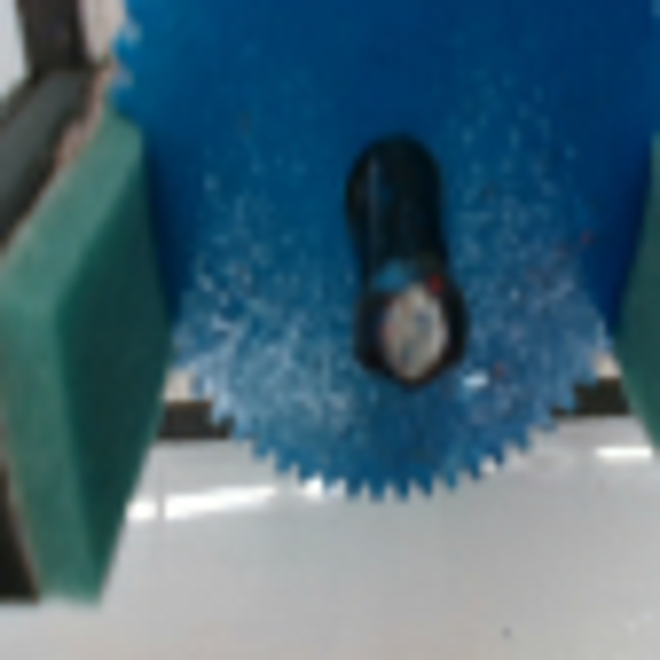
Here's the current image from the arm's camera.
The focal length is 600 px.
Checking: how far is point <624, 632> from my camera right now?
31.3 cm
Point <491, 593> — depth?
31.5 cm
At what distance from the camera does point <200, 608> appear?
31.9 cm
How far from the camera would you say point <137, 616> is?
32.0 cm
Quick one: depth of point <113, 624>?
32.0 cm
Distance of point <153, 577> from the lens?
31.7 cm
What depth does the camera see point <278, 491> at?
32.3 cm
